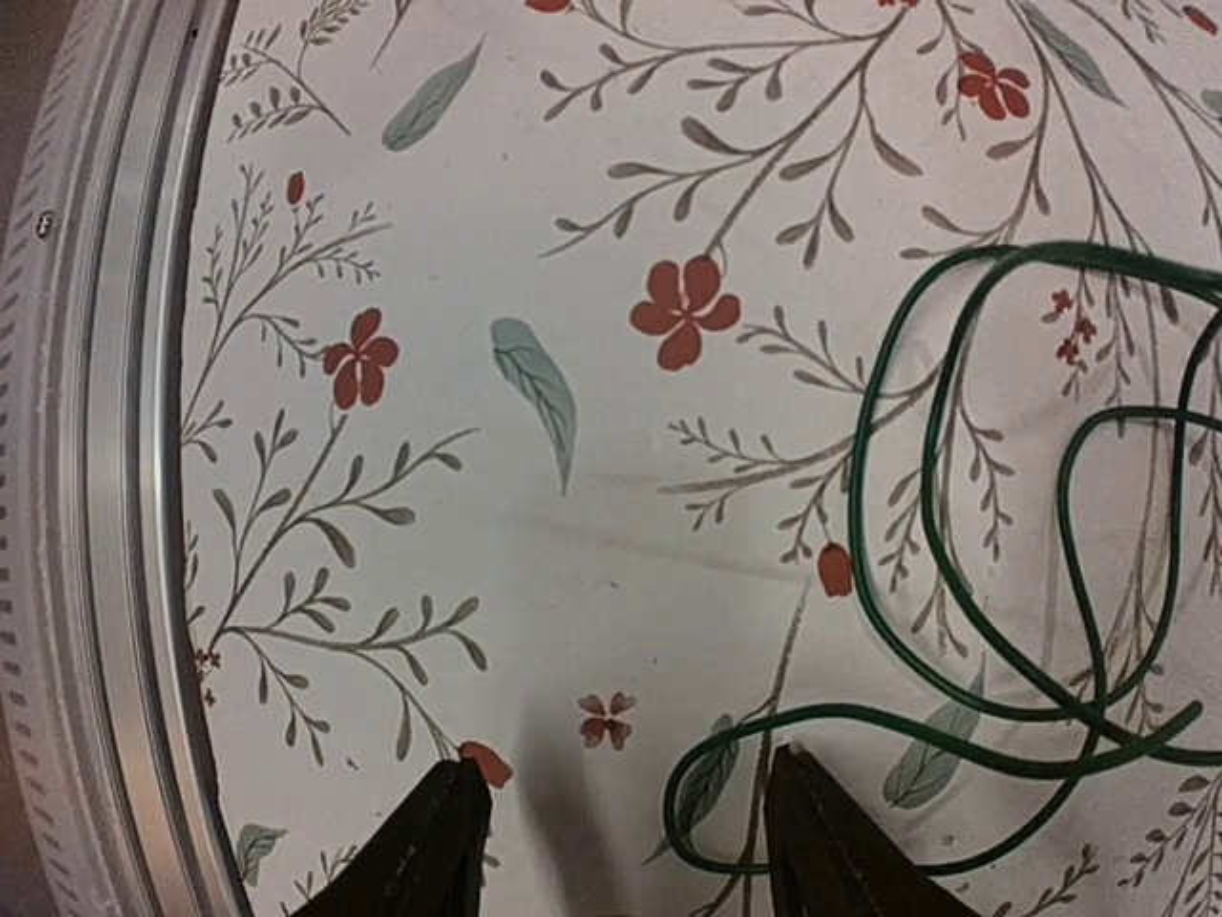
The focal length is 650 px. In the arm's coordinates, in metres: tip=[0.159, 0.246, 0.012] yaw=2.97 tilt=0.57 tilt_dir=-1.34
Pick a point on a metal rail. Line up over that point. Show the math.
Metal rail: pixel (113, 478)
Going straight down, the gripper lands at: (633, 768)
Gap right in the image ≈ -0.141 m
Gap up in the image ≈ 0.052 m
Image right, in the arm's axes = (cos(yaw), sin(yaw)) = (cos(2.97), sin(2.97)) = (-0.985, 0.171)
Image up, in the arm's axes = (-sin(yaw), cos(yaw)) = (-0.171, -0.985)
Move = gap right · image right + gap up · image up = -0.141 · (-0.985, 0.171) + 0.052 · (-0.171, -0.985) = (0.130, -0.075) m
Goal = tip + move = (0.159, 0.246) + (0.130, -0.075) = (0.289, 0.171) m
Distance to move = √(0.130² + (-0.075)²) = 0.150 m
Lined up before moving (within 0.02 m)? 0.150 ≥ 0.02, so no
